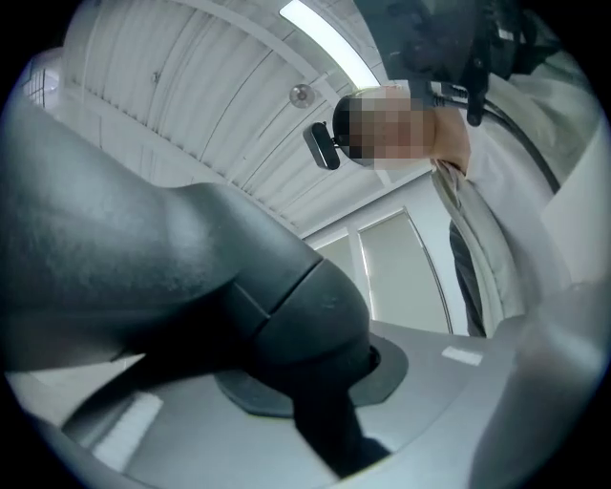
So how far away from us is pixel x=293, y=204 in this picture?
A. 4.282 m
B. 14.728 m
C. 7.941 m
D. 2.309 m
D
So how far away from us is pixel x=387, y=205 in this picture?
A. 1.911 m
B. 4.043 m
A
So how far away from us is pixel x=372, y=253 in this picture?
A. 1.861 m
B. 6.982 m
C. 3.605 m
A
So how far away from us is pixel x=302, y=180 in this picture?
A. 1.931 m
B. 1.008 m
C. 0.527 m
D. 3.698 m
A
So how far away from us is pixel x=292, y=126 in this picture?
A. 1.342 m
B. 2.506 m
A
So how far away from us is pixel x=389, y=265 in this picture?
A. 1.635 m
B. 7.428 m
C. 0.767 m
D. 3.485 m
A
